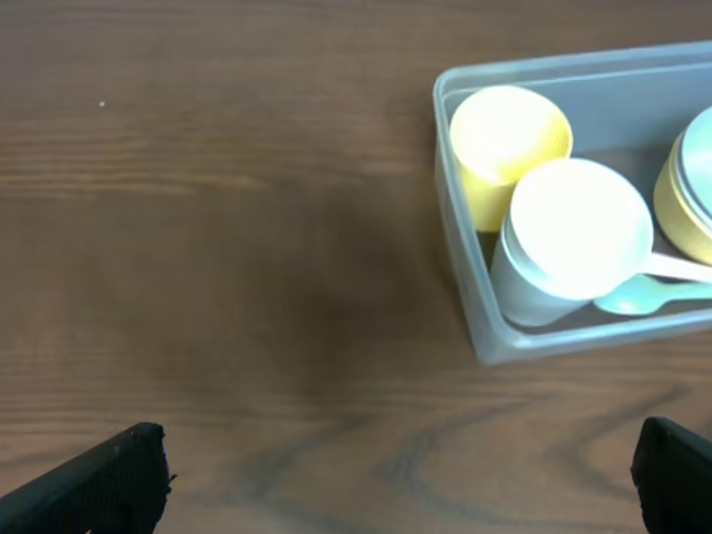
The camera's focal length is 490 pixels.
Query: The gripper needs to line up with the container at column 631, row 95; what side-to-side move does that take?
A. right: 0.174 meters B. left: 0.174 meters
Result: A
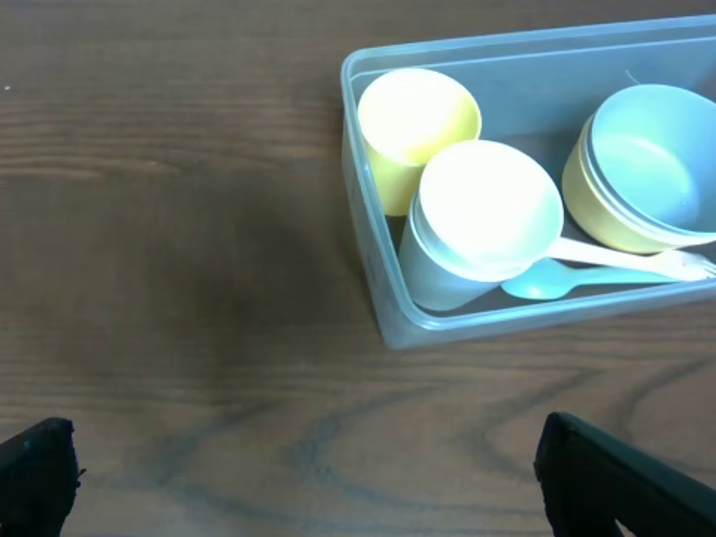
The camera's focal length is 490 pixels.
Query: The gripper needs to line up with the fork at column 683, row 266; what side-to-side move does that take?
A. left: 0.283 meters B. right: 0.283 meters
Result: B
